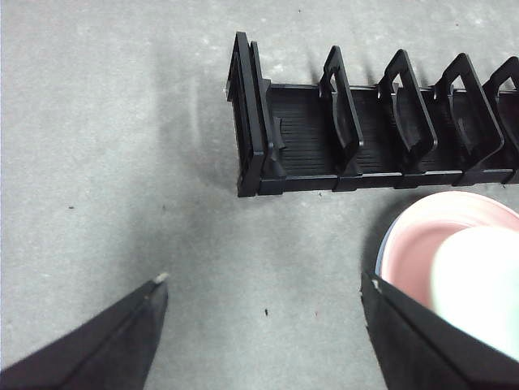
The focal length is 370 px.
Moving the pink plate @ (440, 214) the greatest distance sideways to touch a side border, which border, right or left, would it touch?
Left.
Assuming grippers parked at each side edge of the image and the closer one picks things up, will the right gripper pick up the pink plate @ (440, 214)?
Yes.
